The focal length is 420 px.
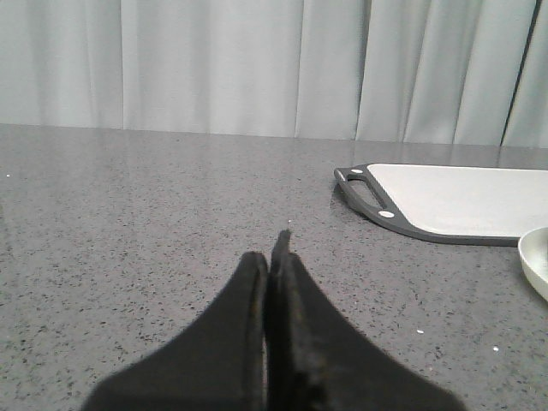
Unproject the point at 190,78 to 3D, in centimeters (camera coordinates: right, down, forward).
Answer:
(-14.8, -19.0, 73.9)

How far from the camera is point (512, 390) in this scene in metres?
0.223

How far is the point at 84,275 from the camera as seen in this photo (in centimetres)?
31.0

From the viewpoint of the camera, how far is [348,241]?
0.382 meters

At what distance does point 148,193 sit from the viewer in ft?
1.553

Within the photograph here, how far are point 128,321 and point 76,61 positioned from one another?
60.2 cm

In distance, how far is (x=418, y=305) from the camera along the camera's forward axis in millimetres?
293

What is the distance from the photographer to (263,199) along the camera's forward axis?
1.549 feet

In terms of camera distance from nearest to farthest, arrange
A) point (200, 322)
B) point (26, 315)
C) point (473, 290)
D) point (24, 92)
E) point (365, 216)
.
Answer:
point (200, 322), point (26, 315), point (473, 290), point (365, 216), point (24, 92)

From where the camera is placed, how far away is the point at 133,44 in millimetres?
715

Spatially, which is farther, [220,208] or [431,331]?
[220,208]

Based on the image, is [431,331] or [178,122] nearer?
[431,331]

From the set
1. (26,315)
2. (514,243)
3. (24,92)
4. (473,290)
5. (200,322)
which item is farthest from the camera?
(24,92)

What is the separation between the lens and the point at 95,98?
0.748 meters

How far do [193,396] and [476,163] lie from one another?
0.697m

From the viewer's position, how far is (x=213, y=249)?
1.168ft

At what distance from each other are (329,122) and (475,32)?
29.6 centimetres

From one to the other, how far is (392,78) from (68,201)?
22.37 inches

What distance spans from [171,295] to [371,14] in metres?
0.604

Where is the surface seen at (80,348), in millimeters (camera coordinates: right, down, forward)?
(-110, 91, 240)

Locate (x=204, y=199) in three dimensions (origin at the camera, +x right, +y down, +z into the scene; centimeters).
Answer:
(-7.8, 1.4, 46.7)

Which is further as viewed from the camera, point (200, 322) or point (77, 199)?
point (77, 199)

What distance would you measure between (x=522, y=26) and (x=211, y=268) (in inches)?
28.03
